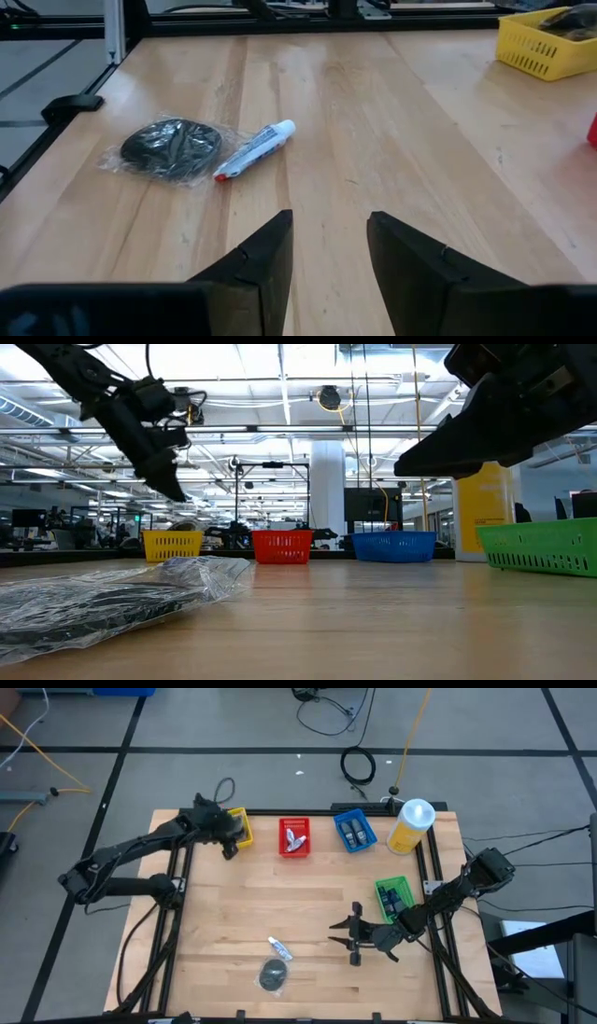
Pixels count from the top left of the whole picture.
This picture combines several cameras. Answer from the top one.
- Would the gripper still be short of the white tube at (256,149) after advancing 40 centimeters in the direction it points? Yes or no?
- No
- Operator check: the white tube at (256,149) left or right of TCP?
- Left
